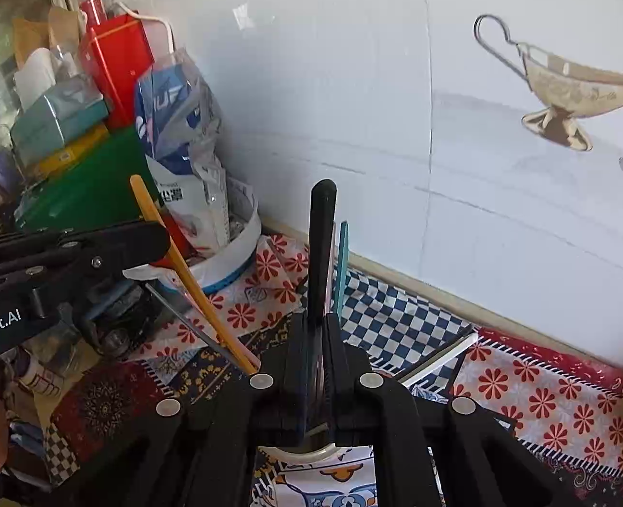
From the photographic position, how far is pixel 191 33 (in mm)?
275

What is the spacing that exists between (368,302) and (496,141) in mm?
256

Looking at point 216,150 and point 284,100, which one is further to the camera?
point 216,150

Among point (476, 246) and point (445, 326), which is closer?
point (476, 246)

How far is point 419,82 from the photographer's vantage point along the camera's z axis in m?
0.183

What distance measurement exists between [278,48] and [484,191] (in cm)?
22.7

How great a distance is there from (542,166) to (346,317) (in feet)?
0.927

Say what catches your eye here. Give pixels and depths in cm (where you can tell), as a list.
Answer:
- black handle [320, 245]: 9.4 cm
- bench [557, 403]
- yellow stick [183, 263]

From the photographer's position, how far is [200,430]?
0.202ft

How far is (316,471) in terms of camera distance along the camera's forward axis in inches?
9.66

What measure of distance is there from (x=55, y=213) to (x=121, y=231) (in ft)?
1.214

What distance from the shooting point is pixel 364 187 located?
29.6 centimetres

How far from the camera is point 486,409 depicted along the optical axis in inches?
9.83

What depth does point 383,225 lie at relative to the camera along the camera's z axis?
1.043 ft

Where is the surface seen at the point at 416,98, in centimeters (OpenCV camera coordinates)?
(8.0, -11.8, 19.4)

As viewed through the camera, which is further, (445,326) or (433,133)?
(445,326)

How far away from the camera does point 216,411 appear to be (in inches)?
2.51

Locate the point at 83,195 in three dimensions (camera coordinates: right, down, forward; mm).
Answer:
(-343, -87, 344)
